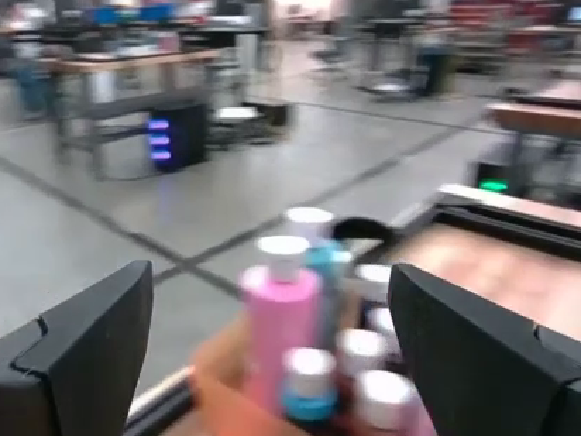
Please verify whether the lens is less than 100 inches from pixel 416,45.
no

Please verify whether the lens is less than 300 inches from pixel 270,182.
yes

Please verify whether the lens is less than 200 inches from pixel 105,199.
yes

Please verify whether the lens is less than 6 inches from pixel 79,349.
yes

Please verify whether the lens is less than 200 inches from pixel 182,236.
yes

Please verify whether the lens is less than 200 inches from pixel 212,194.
yes

